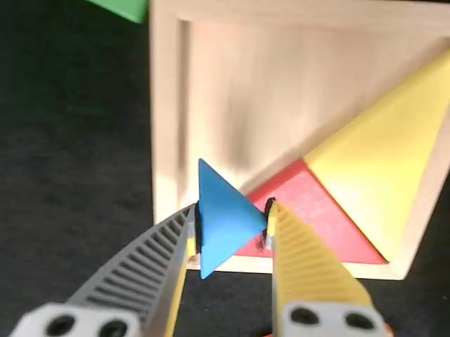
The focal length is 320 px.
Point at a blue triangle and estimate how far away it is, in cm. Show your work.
Location: (223, 220)
Edges: (200, 219), (264, 216)
Apparent size = √((264 − 200)² + (219 − 216)²) = 64 px
Real size ≈ 2.4 cm
Depth = focal length × real size ÷ apparent size = 320 × 2.4 ÷ 64 = 12.0 cm
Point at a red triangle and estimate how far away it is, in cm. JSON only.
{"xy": [313, 214], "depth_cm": 14.3}
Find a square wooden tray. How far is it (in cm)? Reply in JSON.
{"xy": [238, 105], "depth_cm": 12.6}
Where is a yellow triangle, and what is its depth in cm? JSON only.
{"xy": [380, 161], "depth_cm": 13.3}
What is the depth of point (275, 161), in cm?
13.5
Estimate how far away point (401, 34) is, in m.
0.115
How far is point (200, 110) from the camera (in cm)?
12.7
